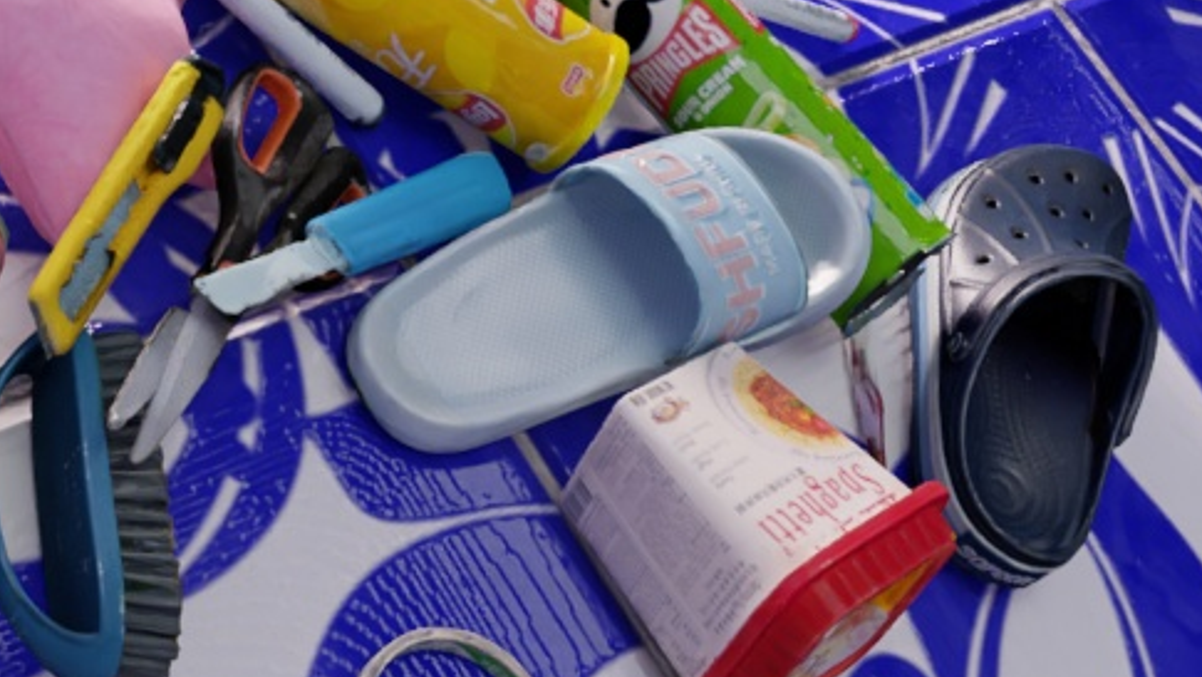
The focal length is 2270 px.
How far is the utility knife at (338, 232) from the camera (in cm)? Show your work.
Edge pixels: (208, 304), (506, 176)
True size across the line of sight ≈ 13.3 cm
Apparent size = √((506 - 208)² + (304 - 176)²) = 324 px
Distance from the camera = focal length × true size / apparent size = 2270 × 13.3 / 324 = 93.2 cm
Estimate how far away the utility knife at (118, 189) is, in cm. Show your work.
Edge pixels: (215, 73), (40, 335)
True size across the line of sight ≈ 12.0 cm
Apparent size = √((215 - 40)² + (335 - 73)²) = 315 px
Distance from the camera = focal length × true size / apparent size = 2270 × 12.0 / 315 = 86.5 cm
